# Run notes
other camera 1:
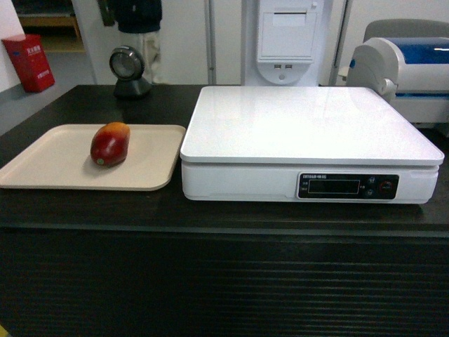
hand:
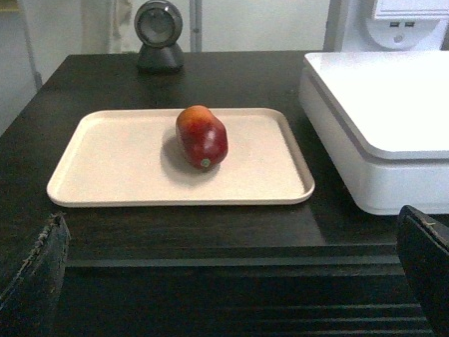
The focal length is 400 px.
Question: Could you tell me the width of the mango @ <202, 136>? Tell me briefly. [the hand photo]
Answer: Side to side, the width of the mango @ <202, 136> is about 5.8 cm.

